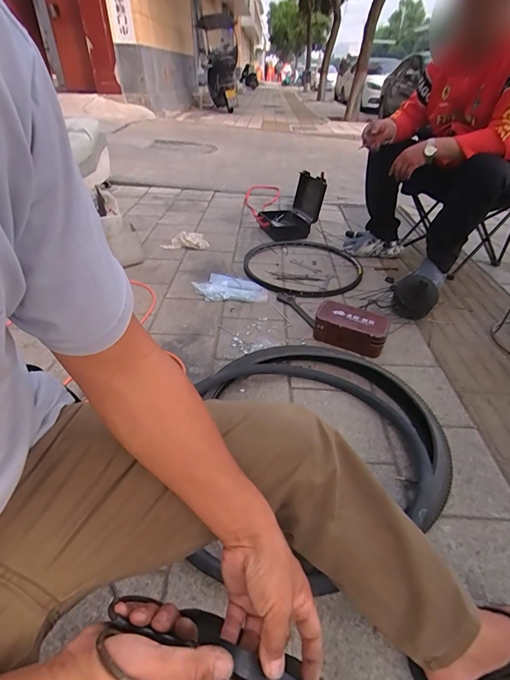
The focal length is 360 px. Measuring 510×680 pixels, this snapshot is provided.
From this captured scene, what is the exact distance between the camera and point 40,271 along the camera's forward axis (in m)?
0.262

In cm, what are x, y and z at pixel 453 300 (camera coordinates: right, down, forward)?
(80.7, -16.1, 145.8)

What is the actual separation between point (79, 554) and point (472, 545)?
28.76 inches

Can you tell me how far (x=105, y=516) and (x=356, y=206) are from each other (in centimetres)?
230.4

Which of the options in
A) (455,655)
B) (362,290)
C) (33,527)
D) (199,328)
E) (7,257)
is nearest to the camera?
(7,257)

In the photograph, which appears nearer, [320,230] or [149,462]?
[149,462]

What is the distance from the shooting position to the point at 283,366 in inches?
42.99

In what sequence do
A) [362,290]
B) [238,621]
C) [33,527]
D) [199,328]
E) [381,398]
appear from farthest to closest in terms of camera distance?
[362,290] > [199,328] > [381,398] > [238,621] > [33,527]

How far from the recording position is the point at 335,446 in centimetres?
50.2

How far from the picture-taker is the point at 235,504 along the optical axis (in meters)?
0.385

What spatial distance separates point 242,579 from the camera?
39.0cm

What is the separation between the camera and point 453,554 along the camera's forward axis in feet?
2.303

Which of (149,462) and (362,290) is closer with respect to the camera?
(149,462)

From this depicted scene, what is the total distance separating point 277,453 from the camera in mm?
450

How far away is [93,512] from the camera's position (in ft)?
1.214

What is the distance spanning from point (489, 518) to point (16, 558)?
845 mm

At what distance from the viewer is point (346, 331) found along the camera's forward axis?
1.151 metres

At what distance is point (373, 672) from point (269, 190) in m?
2.544

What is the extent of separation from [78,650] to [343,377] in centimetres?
87.4

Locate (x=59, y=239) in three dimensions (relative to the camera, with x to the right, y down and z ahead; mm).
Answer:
(-144, -74, 265)

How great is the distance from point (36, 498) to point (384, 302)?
1.270 m

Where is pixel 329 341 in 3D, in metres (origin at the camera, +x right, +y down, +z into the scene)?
(0.250, 0.006, 1.198)

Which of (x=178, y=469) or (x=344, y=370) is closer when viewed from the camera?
(x=178, y=469)
